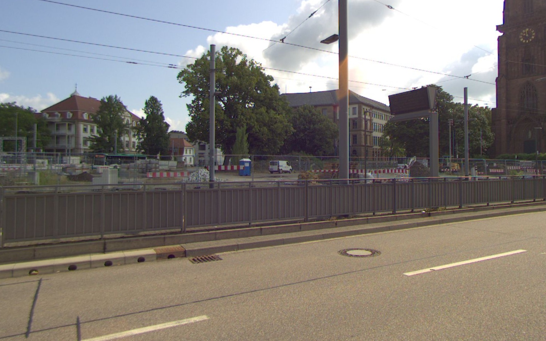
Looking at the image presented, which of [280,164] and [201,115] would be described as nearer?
[280,164]

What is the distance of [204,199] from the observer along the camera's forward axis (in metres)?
7.65

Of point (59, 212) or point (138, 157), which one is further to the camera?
point (138, 157)

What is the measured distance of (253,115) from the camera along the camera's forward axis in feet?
203

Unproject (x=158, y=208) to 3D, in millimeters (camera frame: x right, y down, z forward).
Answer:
(-2162, 679, 7265)

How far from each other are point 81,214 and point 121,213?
0.64 metres

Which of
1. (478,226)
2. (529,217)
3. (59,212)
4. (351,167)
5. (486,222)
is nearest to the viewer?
(59,212)

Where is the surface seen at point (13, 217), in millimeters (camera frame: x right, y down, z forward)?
(-4135, 712, 6254)

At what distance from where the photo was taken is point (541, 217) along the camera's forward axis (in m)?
10.2

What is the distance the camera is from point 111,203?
6.89 meters

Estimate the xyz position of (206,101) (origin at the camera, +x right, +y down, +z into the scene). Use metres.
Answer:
(-11.24, -11.43, 64.08)

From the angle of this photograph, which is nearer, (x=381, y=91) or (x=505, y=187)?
(x=381, y=91)

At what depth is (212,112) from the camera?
193ft

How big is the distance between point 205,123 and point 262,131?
9533mm

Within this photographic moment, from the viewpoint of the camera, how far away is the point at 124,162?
234 ft

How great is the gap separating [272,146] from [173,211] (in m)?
60.7

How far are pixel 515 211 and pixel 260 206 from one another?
883 cm

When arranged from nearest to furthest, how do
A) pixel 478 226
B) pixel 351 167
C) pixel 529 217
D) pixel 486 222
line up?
pixel 478 226 → pixel 486 222 → pixel 529 217 → pixel 351 167

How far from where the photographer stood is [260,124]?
6208 cm

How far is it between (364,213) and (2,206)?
7.52 meters

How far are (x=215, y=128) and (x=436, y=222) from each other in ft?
178

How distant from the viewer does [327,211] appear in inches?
357

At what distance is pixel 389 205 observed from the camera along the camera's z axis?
10090 millimetres
